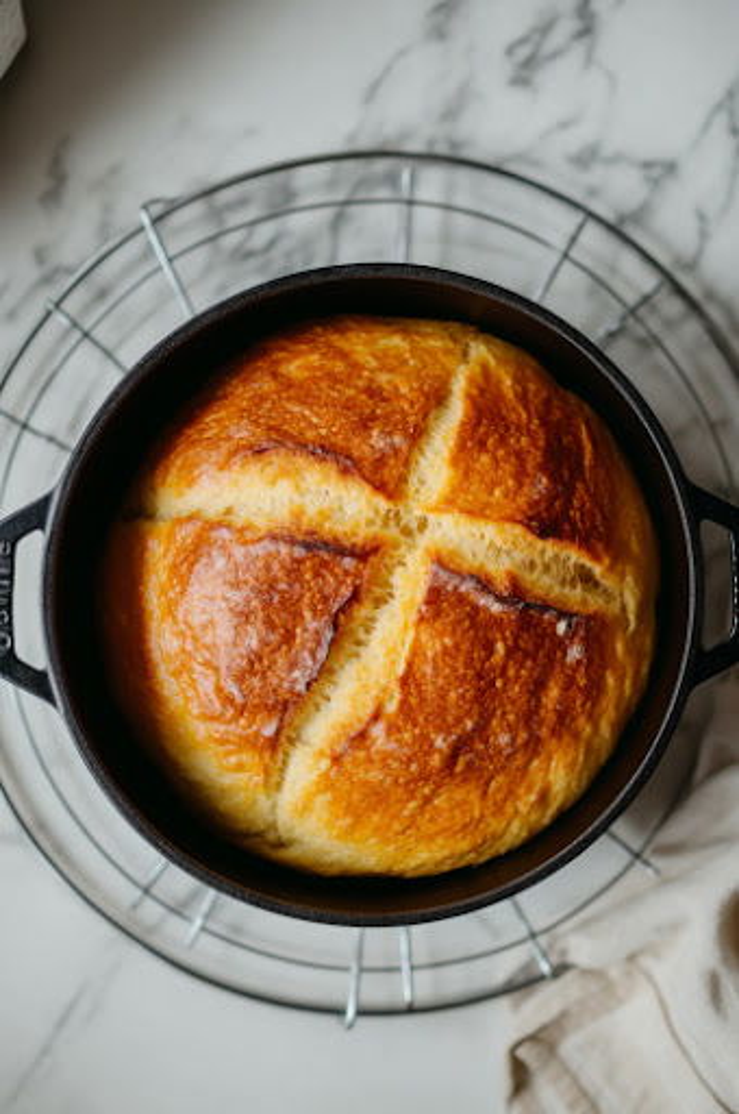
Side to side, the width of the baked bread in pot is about 21 centimeters.
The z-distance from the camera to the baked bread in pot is 73 centimeters.
